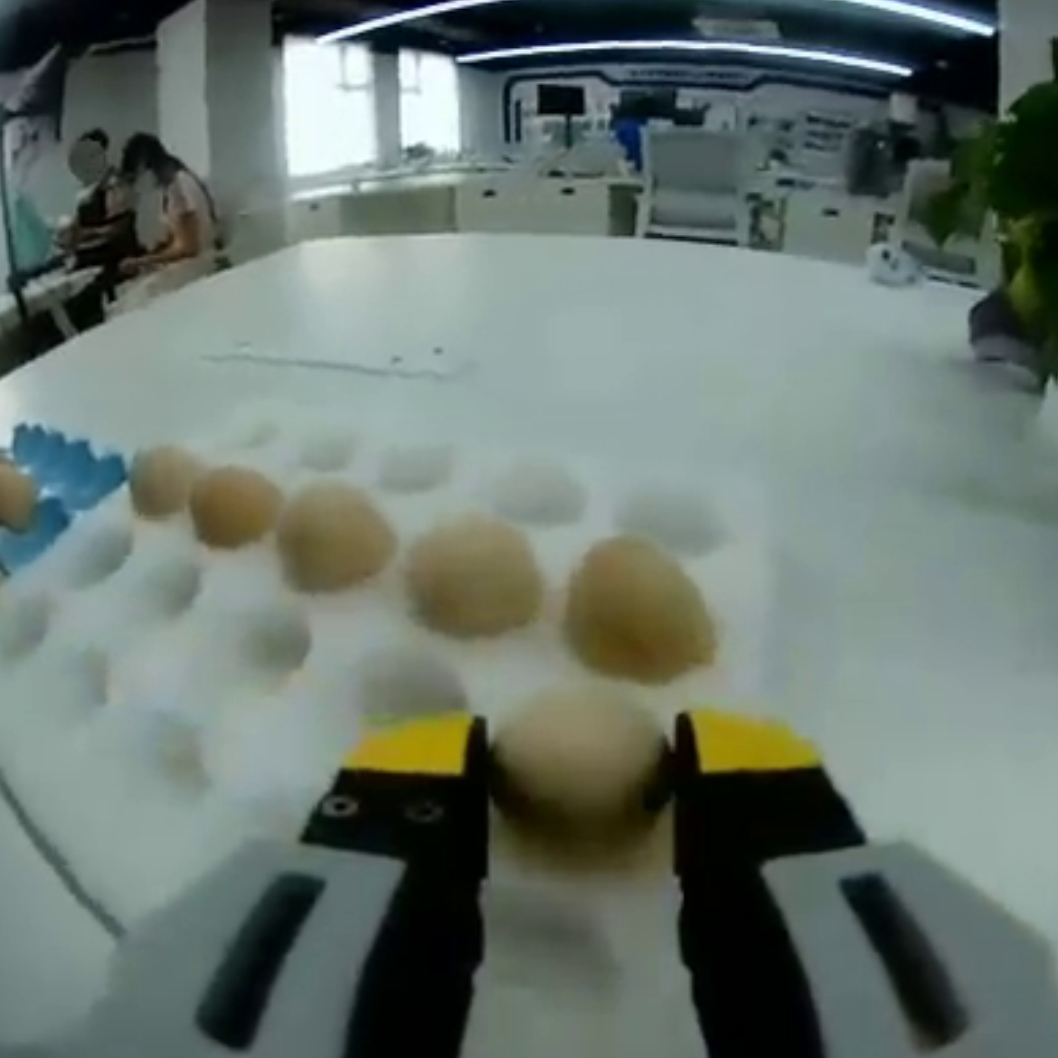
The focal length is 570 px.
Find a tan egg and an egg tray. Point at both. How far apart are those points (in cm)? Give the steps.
Tan egg: at (638, 622), depth ≈ 13.8 cm
Egg tray: at (169, 703), depth ≈ 11.8 cm
Offset across the image ≈ 13.4 cm
Depth offset = 13.8 − 11.8 = 2.0 cm
Straight-line distance = √(offset across the image² + depth offset²) = √(13.4² + 2.0²) = 13.5 cm
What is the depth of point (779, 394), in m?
0.36
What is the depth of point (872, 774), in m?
0.13
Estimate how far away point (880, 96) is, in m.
5.26
